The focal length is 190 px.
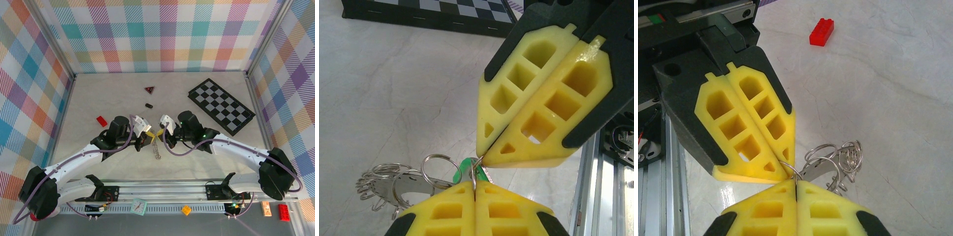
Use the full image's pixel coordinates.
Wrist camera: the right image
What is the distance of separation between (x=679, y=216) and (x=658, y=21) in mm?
269

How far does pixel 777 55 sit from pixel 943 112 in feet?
1.01

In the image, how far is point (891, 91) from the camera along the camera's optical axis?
0.31 m

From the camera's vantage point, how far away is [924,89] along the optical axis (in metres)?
0.30

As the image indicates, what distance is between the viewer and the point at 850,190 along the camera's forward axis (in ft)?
0.79

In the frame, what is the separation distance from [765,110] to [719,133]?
0.03 metres

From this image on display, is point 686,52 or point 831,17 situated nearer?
point 686,52

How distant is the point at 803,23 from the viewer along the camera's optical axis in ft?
1.49

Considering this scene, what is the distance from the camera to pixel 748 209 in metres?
0.07

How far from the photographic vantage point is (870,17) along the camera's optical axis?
0.42 metres

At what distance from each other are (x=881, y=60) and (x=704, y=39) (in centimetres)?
34.2

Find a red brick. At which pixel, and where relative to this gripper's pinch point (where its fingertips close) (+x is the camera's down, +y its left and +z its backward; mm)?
(821, 31), offset (-213, -57, -300)

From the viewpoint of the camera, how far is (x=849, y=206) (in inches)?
2.62

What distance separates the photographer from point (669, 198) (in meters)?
0.28

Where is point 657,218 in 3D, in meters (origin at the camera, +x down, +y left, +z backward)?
(0.137, 0.186, -0.262)

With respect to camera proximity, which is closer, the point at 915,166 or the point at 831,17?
the point at 915,166

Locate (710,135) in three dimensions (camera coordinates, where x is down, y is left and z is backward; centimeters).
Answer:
(0.7, 3.4, -7.9)

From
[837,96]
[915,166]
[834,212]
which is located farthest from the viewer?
[837,96]
